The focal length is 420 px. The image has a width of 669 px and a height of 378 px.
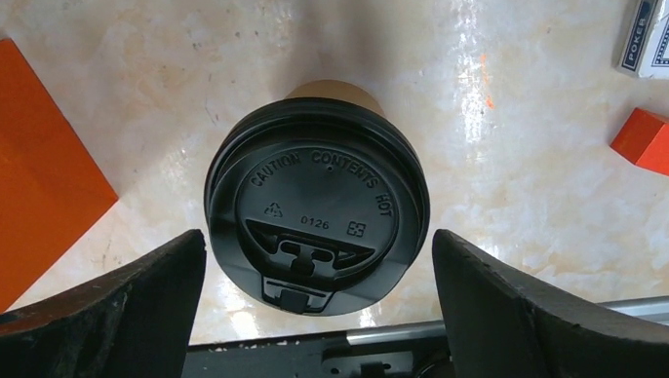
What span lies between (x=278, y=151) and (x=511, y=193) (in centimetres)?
18.4

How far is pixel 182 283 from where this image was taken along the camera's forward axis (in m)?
0.123

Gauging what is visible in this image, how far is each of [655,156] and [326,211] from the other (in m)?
0.187

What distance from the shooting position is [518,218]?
0.266 meters

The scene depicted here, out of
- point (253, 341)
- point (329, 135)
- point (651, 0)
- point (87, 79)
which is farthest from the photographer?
point (253, 341)

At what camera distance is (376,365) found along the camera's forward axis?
32.9 cm

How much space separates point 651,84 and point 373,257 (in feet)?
0.627

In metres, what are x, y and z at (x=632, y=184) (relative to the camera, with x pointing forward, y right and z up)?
(0.250, 0.177, 0.003)

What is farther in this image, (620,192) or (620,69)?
(620,192)

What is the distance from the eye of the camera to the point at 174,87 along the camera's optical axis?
238 millimetres

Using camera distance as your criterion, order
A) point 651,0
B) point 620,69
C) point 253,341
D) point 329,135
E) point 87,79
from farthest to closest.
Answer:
1. point 253,341
2. point 87,79
3. point 620,69
4. point 651,0
5. point 329,135

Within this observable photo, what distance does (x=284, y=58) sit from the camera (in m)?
0.227

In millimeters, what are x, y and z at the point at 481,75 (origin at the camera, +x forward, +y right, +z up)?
(224, 78, 61)

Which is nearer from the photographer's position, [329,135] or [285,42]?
[329,135]

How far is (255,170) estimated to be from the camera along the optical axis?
0.416 ft

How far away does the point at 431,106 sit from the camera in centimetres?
23.5

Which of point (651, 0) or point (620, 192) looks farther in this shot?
point (620, 192)

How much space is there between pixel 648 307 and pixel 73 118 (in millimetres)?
397

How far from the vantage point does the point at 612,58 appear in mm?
216

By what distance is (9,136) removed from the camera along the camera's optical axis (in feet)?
0.688

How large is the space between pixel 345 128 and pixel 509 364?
0.075m

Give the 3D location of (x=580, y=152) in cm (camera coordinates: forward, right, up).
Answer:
(24.2, 14.2, 2.1)

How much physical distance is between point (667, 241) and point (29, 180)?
37.5cm
